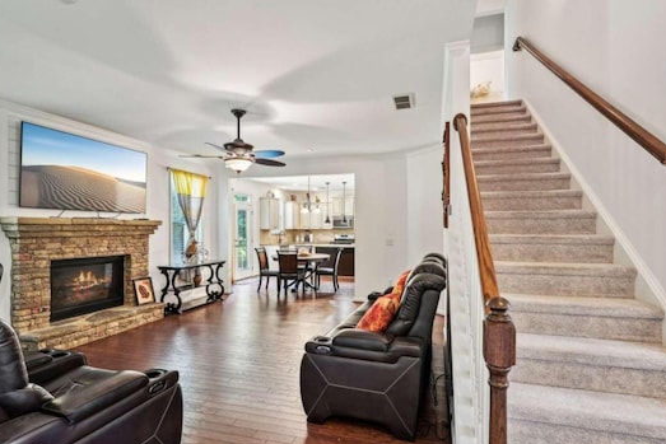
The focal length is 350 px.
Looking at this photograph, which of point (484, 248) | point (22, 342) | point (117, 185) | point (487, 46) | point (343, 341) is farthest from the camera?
point (487, 46)

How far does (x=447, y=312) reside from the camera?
3.02 meters

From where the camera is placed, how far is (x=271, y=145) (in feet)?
19.4

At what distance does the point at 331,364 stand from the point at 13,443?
1.63 meters

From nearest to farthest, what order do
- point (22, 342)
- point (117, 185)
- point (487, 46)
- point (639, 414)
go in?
point (639, 414), point (22, 342), point (117, 185), point (487, 46)

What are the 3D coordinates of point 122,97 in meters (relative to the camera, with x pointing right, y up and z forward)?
(-2.21, 1.31, 3.75)

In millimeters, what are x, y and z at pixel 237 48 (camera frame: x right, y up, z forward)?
(-732, 1329, 2732)

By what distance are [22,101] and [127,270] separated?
2.55 meters

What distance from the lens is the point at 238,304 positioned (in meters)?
6.29

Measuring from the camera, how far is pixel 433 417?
251 cm

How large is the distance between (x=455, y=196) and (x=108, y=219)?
4711mm

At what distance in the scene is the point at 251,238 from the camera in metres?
9.93

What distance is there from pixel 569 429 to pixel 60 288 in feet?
18.0

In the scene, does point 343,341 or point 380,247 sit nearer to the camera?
point 343,341

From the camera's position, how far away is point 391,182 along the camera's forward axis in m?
6.53

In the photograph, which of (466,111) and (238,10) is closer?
(238,10)

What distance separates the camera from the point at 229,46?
2694 mm

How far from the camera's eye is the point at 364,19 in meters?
2.39

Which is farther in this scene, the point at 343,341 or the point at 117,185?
the point at 117,185

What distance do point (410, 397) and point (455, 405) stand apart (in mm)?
504

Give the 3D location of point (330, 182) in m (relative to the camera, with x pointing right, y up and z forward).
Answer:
(-0.07, 1.13, 10.13)

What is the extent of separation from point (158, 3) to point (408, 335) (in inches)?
106

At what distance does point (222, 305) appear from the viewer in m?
6.21
